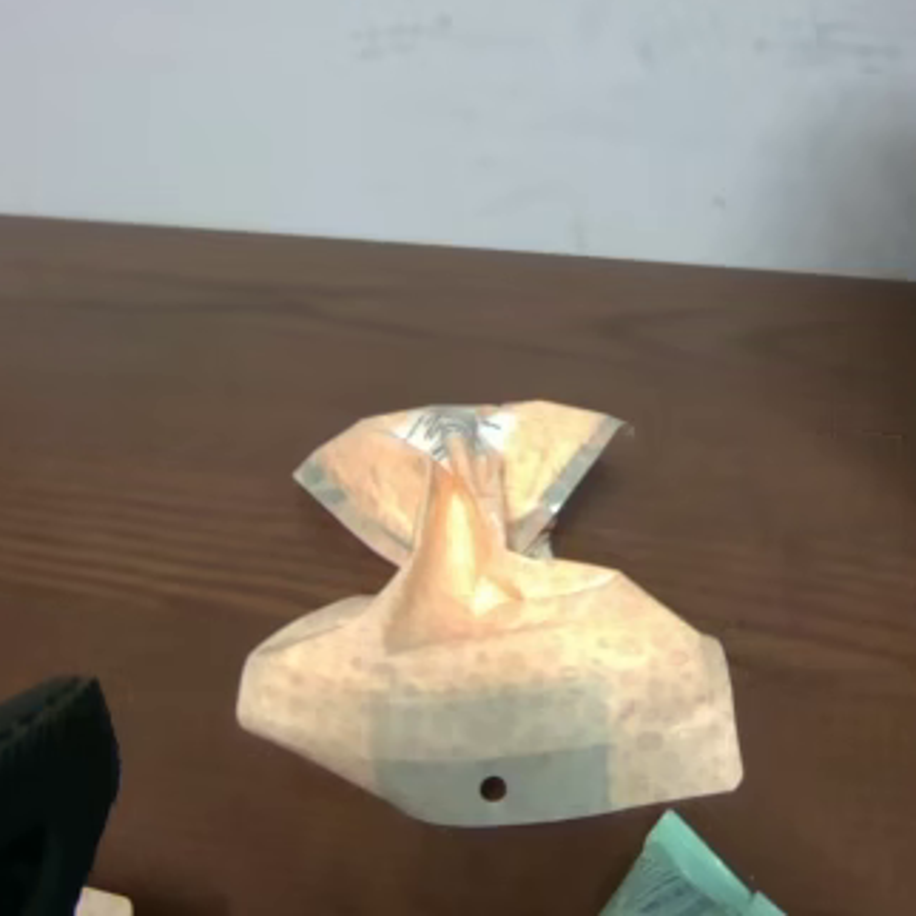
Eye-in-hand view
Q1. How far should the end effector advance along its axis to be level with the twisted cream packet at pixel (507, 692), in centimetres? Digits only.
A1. 12.8

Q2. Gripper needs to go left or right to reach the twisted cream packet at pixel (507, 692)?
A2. left

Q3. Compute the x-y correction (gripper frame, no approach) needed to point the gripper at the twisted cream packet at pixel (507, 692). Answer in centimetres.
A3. left by 1.1 / down by 11.6

